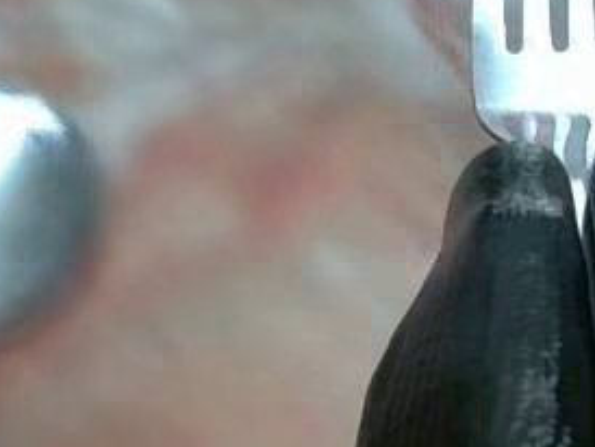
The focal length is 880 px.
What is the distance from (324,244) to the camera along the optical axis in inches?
7.70

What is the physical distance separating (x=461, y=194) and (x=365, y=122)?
0.465ft

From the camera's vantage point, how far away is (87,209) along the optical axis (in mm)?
192

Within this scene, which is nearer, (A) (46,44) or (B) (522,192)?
(B) (522,192)

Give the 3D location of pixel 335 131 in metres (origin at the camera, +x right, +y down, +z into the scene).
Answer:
(0.010, -0.024, 0.228)

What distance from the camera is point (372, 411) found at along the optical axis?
66 mm

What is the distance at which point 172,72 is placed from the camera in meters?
0.246

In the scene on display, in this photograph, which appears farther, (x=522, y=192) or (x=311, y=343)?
(x=311, y=343)

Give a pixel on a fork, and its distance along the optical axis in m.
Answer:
(563, 90), 0.110 m

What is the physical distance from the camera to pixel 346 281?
0.187 m

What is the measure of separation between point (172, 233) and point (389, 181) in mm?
52

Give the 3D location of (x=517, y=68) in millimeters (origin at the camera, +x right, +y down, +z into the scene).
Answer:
(29, -21, 115)

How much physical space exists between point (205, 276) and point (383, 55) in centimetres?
10.1

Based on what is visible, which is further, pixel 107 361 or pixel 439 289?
pixel 107 361

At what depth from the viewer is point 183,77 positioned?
0.245 meters

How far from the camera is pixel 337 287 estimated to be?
0.185 meters

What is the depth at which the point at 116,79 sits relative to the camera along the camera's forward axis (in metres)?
0.243
